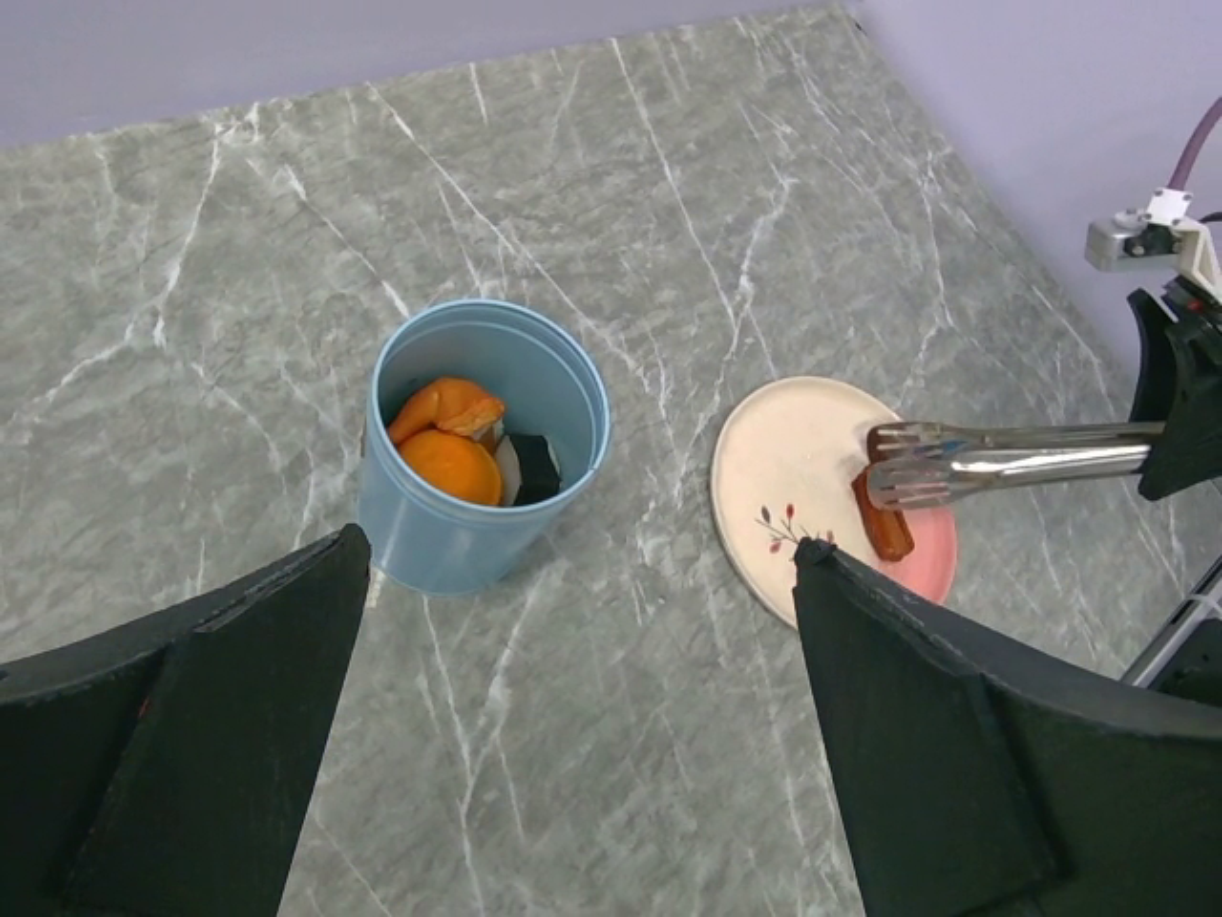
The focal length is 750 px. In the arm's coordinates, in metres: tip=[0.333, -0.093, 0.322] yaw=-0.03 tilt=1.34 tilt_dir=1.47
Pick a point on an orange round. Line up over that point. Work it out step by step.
Orange round: at (447, 459)
Spot straight below the gripper: (423, 721)
Offset right in the picture ≈ -0.012 m (measured parallel to the ground, though from here the point appears right of the landing spot)
Offset up in the picture ≈ 0.110 m
Picture right, in the arm's axes = (cos(yaw), sin(yaw)) = (cos(-0.03), sin(-0.03)) = (1.000, -0.030)
Picture up, in the arm's axes = (-sin(yaw), cos(yaw)) = (0.030, 1.000)
Move = offset right × picture right + offset up × picture up = -0.012 × (1.000, -0.030) + 0.110 × (0.030, 1.000) = (-0.009, 0.110) m
Target = tip + move = (0.333, -0.093) + (-0.009, 0.110) = (0.324, 0.017) m
Distance to move = √((-0.009)² + 0.110²) = 0.110 m
Lined up already (within 0.02 m)? 0.110 ≥ 0.02, so no
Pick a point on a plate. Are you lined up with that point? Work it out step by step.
Plate: at (791, 444)
Spot straight below the gripper: (423, 721)
Offset right in the picture ≈ 0.246 m
Offset up in the picture ≈ 0.211 m
Picture right, in the arm's axes = (cos(yaw), sin(yaw)) = (cos(-0.03), sin(-0.03)) = (1.000, -0.030)
Picture up, in the arm's axes = (-sin(yaw), cos(yaw)) = (0.030, 1.000)
Move = offset right × picture right + offset up × picture up = 0.246 × (1.000, -0.030) + 0.211 × (0.030, 1.000) = (0.252, 0.204) m
Target = tip + move = (0.333, -0.093) + (0.252, 0.204) = (0.585, 0.111) m
Distance to move = √(0.252² + 0.204²) = 0.324 m
Lined up (within 0.02 m)? 0.324 ≥ 0.02, so no
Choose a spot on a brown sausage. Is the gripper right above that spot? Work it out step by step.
Brown sausage: at (888, 533)
Spot straight below the gripper: (423, 721)
Offset right in the picture ≈ 0.315 m
Offset up in the picture ≈ 0.146 m
Picture right, in the arm's axes = (cos(yaw), sin(yaw)) = (cos(-0.03), sin(-0.03)) = (1.000, -0.030)
Picture up, in the arm's axes = (-sin(yaw), cos(yaw)) = (0.030, 1.000)
Move = offset right × picture right + offset up × picture up = 0.315 × (1.000, -0.030) + 0.146 × (0.030, 1.000) = (0.319, 0.137) m
Target = tip + move = (0.333, -0.093) + (0.319, 0.137) = (0.652, 0.044) m
Distance to move = √(0.319² + 0.137²) = 0.347 m
Lined up (within 0.02 m)? 0.347 ≥ 0.02, so no
